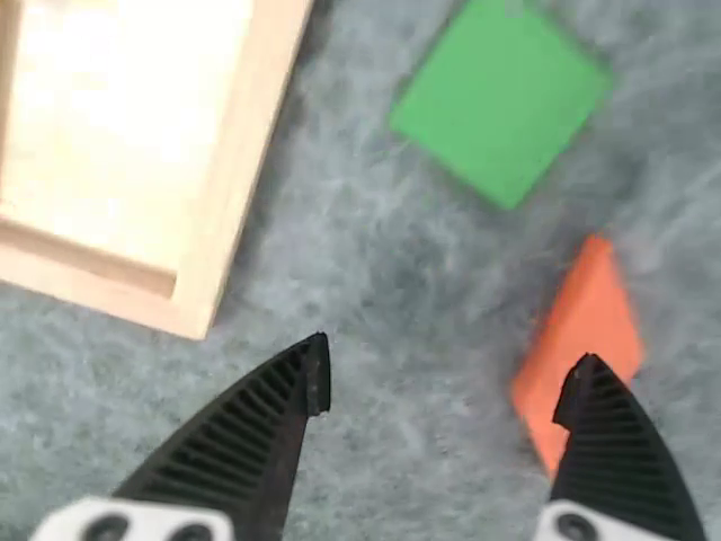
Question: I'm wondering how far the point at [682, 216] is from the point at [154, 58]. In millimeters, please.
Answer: Roughly 133 millimeters.

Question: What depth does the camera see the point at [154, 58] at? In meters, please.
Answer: The depth is 0.113 meters.

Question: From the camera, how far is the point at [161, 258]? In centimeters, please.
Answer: Somewhere near 12.9 centimeters.

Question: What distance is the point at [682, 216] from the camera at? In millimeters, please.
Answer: It's roughly 132 millimeters from the lens.

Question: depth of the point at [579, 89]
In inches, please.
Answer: It's roughly 4.5 inches from the lens.

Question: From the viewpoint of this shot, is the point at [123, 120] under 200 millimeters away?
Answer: Yes

